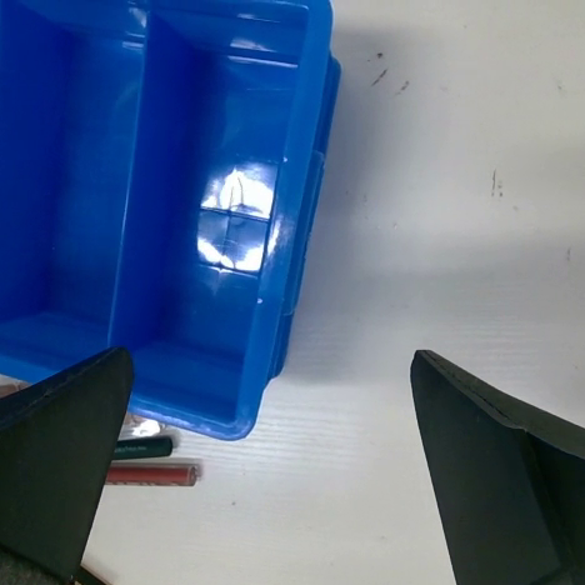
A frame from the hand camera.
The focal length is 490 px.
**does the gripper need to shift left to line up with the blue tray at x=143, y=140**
yes

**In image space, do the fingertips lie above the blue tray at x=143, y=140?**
No.

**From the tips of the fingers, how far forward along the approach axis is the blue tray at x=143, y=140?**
It's 0.137 m.

